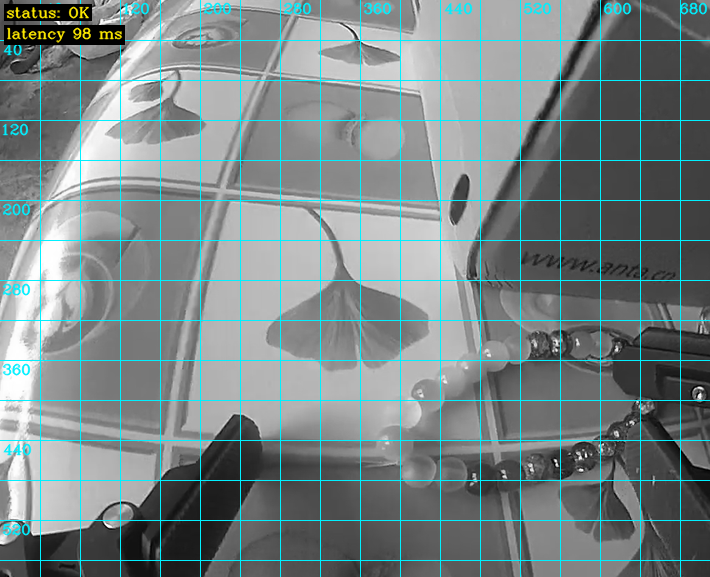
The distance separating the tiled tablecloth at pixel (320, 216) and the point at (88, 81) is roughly 122.4 centimeters.
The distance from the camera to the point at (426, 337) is 15.0 centimeters.
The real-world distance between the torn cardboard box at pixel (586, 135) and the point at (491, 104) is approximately 4.2 centimeters.
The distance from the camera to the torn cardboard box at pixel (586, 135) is 10.4 centimeters.
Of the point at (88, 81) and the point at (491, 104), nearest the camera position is the point at (491, 104).
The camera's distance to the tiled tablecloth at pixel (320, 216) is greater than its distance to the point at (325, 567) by 7.2 centimeters.
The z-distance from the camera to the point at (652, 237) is 13.5 centimeters.
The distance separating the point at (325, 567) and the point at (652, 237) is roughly 15.1 centimeters.
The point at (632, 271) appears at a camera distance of 15.2 centimeters.
